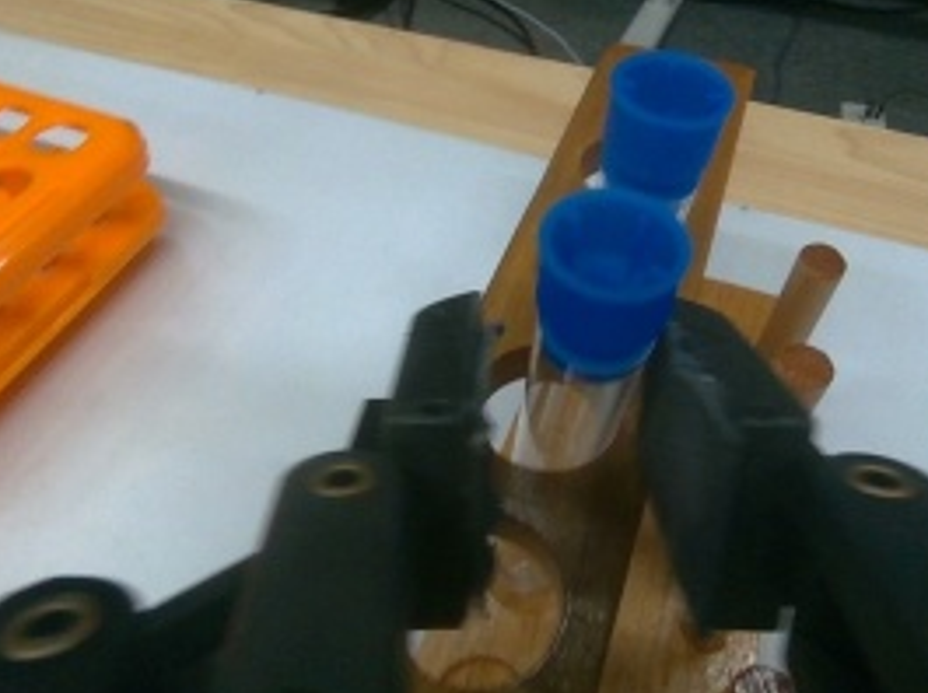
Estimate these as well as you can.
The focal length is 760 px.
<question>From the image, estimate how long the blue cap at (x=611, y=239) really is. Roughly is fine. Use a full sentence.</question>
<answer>The overall length of the blue cap at (x=611, y=239) works out to 2 centimetres.</answer>
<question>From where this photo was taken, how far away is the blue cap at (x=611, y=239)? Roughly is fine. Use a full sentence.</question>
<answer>Seen from the camera, the blue cap at (x=611, y=239) lies at a depth of 7 centimetres.</answer>
